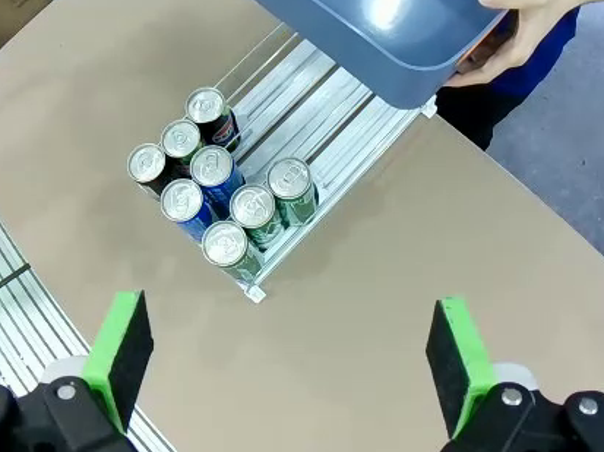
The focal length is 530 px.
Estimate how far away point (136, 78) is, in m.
0.85
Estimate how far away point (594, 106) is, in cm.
163.8
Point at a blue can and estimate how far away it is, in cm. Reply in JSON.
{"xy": [186, 206], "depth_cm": 60.7}
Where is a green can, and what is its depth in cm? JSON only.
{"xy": [293, 187], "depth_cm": 60.1}
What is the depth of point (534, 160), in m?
1.60
